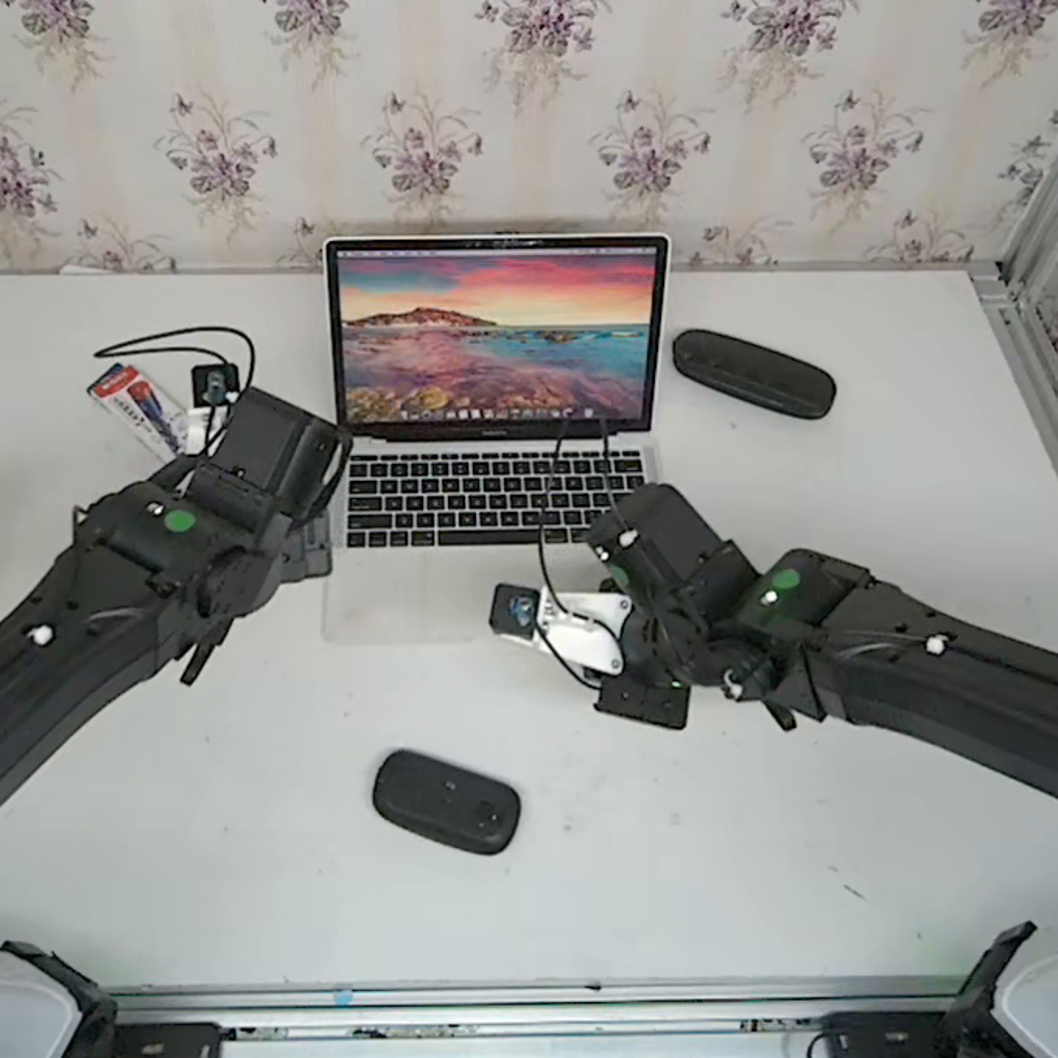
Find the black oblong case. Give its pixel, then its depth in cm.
(772, 378), 110.3 cm
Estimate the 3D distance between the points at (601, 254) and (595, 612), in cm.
35.6
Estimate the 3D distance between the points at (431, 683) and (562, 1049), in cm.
28.1
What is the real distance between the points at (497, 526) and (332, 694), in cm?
20.6
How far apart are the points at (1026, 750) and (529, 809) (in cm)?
44.1
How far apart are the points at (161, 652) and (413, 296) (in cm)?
51.7
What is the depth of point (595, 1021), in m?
0.783
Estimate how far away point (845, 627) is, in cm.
58.2
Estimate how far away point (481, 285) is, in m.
1.007
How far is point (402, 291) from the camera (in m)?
1.006
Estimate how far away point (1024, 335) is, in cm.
123.3
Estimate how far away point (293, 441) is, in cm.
64.1
